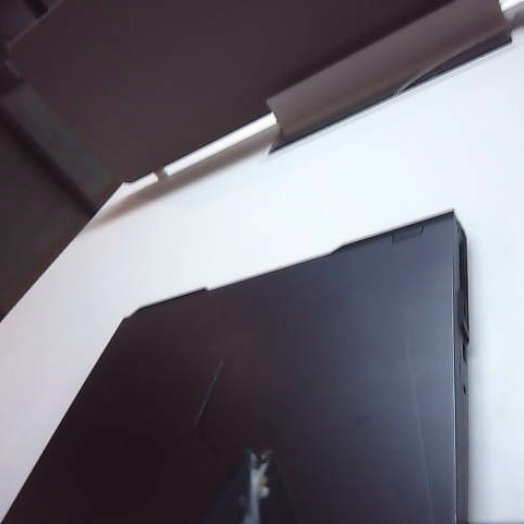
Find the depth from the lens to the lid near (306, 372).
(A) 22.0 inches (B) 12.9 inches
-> B
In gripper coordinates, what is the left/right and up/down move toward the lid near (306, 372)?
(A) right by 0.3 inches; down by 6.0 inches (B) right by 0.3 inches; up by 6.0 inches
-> A
